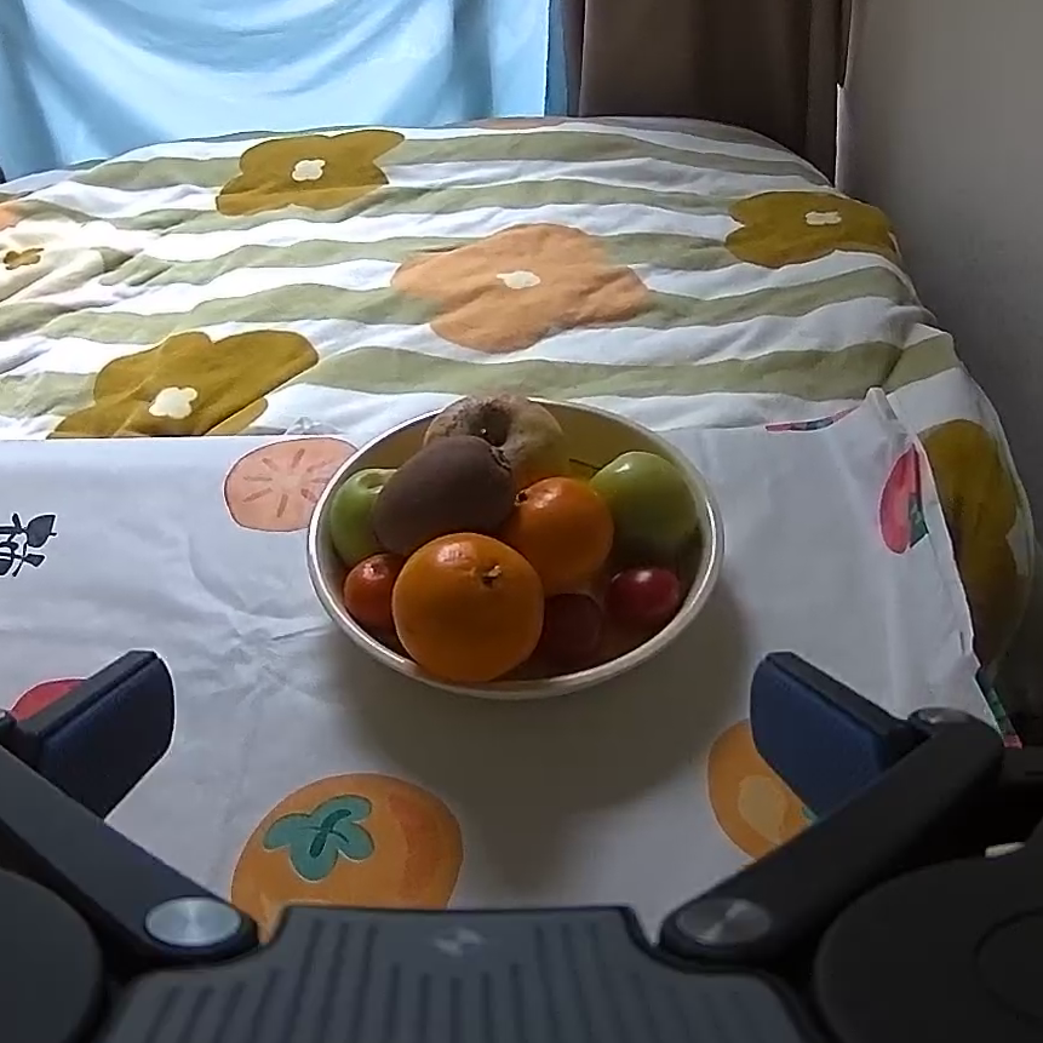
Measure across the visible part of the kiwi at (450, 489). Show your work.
True size ≈ 6.3 cm
Endpoints: (373, 510), (510, 473)
Size in pixels = √((510 - 373)² + (510 - 473)²) = 142 px
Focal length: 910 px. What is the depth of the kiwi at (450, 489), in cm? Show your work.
Distance = focal length × true size / size in pixels = 910 × 6.3 / 142 = 40.4 cm
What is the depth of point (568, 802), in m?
0.355
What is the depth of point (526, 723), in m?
0.388
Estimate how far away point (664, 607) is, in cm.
39.8
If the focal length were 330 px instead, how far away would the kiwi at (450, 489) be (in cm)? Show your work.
Distance = focal length × true size / size in pixels = 330 × 6.3 / 142 = 14.6 cm
